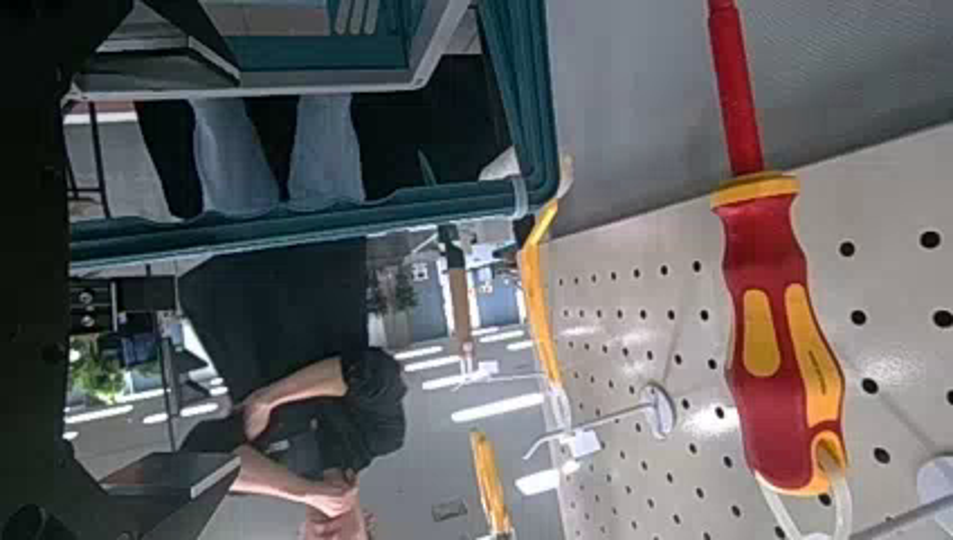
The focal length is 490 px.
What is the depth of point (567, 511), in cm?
51.8
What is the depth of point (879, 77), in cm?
21.4
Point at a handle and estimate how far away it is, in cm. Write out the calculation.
Position in the image: (785, 376)
Edge pixels: (738, 178), (812, 493)
Apparent size = √((812 − 738)² + (493 − 178)²) = 324 px
True size ≈ 9.7 cm
Depth = focal length × true size / apparent size = 490 × 9.7 / 324 = 14.7 cm
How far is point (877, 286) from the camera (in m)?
0.194
